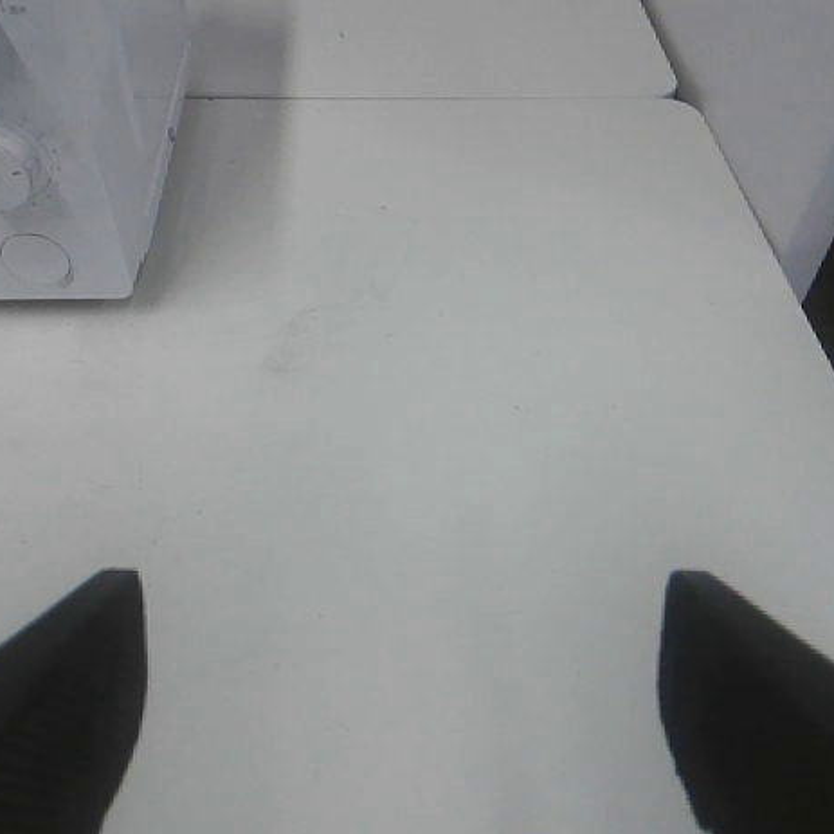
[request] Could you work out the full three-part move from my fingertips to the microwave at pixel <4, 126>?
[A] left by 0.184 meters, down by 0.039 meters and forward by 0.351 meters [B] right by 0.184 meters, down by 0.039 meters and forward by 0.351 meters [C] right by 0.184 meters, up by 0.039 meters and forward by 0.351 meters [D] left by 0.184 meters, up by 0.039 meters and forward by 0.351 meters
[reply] D
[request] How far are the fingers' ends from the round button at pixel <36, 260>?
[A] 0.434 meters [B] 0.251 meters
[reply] A
